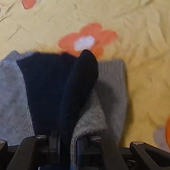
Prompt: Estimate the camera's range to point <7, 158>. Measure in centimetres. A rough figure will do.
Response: 8 cm or so.

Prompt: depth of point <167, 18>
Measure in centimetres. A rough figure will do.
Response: It's 26 cm away.

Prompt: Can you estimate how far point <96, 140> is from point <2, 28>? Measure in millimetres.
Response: Just about 449 mm.

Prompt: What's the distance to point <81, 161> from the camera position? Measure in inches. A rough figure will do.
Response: Roughly 4 in.

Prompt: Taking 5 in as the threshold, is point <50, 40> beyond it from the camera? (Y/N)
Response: Y

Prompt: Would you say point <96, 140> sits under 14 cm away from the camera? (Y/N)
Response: Y

